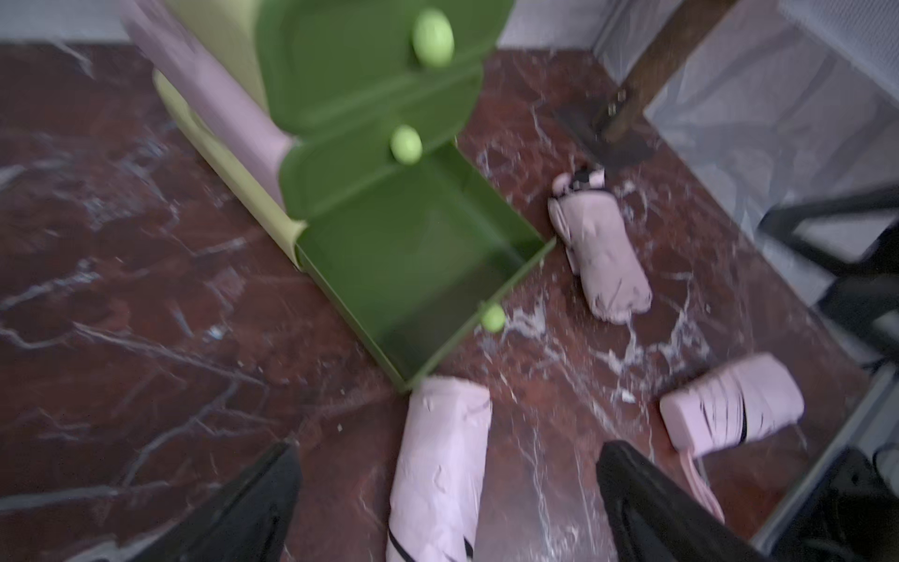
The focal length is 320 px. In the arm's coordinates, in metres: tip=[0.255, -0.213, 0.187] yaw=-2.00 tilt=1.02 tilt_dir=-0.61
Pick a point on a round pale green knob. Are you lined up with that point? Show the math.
Round pale green knob: at (432, 33)
Spot straight below the gripper: (385, 467)
Offset right in the image ≈ -0.013 m (as if seen from straight overhead; perspective puts the point's pixel right of the landing spot)
Offset up in the image ≈ 0.193 m
Image right, in the arm's axes = (cos(yaw), sin(yaw)) = (cos(-2.00), sin(-2.00)) = (-0.416, -0.909)
Image up, in the arm's axes = (-sin(yaw), cos(yaw)) = (0.909, -0.416)
Move = offset right × image right + offset up × image up = -0.013 × (-0.416, -0.909) + 0.193 × (0.909, -0.416) = (0.181, -0.068) m
New position = tip + move = (0.255, -0.213) + (0.181, -0.068) = (0.436, -0.281) m
Distance to move = √(0.181² + (-0.068)²) = 0.193 m
Lined up (within 0.02 m)? 0.193 ≥ 0.02, so no
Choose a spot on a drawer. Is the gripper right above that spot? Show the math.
Drawer: at (326, 61)
Spot straight below the gripper: (385, 467)
Offset right in the image ≈ -0.062 m
Offset up in the image ≈ 0.155 m
Image right, in the arm's axes = (cos(yaw), sin(yaw)) = (cos(-2.00), sin(-2.00)) = (-0.416, -0.909)
Image up, in the arm's axes = (-sin(yaw), cos(yaw)) = (0.909, -0.416)
Move = offset right × image right + offset up × image up = -0.062 × (-0.416, -0.909) + 0.155 × (0.909, -0.416) = (0.167, -0.008) m
New position = tip + move = (0.255, -0.213) + (0.167, -0.008) = (0.422, -0.221) m
Distance to move = √(0.167² + (-0.008)²) = 0.167 m
Lined up (within 0.02 m)? 0.167 ≥ 0.02, so no
